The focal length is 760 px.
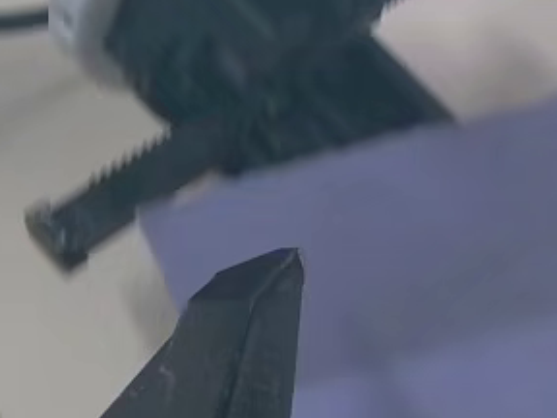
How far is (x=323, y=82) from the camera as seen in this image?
14.8 cm

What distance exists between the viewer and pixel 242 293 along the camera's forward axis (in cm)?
8.1

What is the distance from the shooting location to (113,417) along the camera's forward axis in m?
0.068

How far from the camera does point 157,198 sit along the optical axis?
143 mm

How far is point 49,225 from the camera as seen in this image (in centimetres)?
14.0

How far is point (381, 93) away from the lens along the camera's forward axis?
5.64 inches

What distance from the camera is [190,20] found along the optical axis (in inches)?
5.27

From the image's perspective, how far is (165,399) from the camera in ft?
0.223

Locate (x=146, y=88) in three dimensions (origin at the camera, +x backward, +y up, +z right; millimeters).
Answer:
(-151, 23, -25)

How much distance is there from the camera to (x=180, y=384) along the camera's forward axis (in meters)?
0.069
